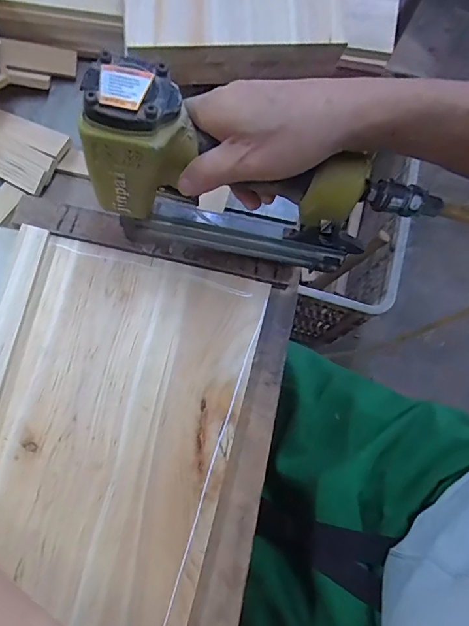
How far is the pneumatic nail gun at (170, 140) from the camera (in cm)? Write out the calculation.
Endpoints: (82, 145), (361, 248)
True span ≈ 22.9 cm
Apparent span = sqrt((361 - 82)^2 + (248 - 145)^2) = 297 px
Focal length ≈ 430 px
Distance = focal length * true span / apparent span = 430 * 22.9 / 297 = 33.2 cm
